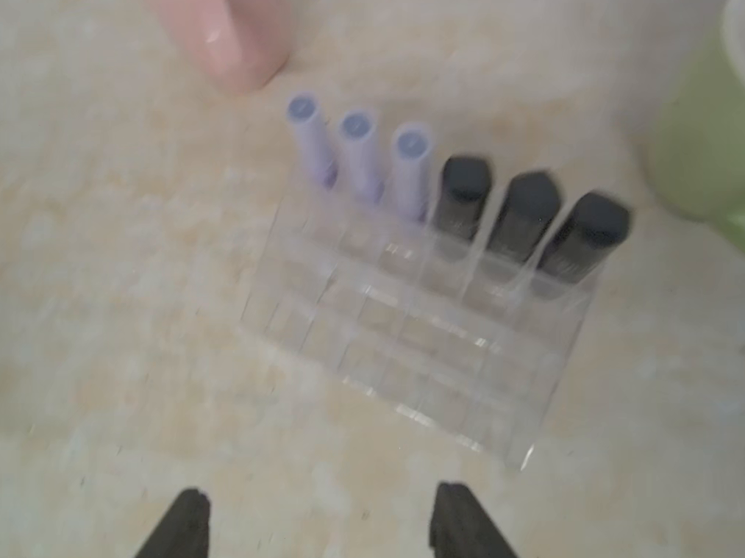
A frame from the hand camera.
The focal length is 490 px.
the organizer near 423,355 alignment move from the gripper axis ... right by 5 cm, down by 9 cm
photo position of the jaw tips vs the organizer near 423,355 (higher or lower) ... lower
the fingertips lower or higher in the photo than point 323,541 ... higher
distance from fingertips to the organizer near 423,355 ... 18 cm
